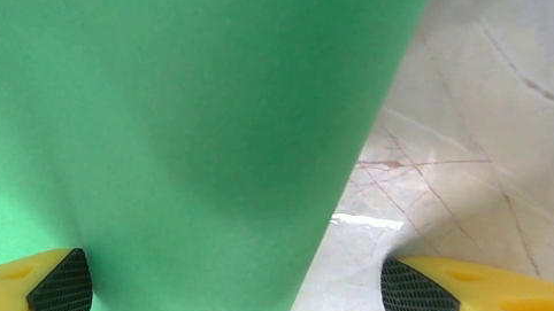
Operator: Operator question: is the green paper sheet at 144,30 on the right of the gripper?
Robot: Nope
